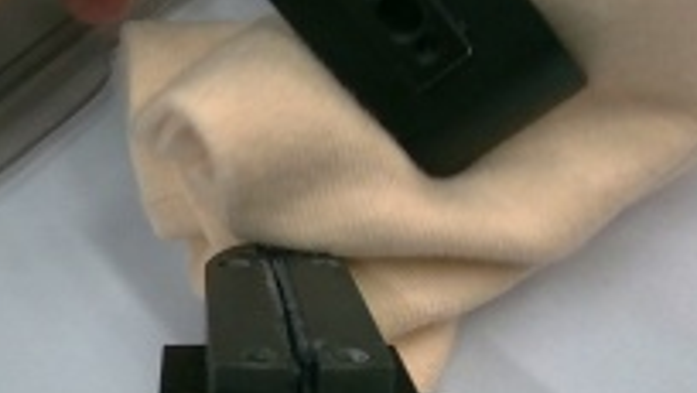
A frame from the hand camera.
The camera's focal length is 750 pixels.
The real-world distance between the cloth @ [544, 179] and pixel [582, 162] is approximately 6 mm.
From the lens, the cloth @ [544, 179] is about 111 mm away.
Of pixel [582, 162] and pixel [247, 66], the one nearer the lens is pixel [247, 66].
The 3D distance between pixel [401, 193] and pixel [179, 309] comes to 42 mm.
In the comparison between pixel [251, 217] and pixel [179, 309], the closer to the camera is pixel [251, 217].
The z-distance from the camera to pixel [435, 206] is 107 mm.
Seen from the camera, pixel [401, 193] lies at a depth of 106 mm.
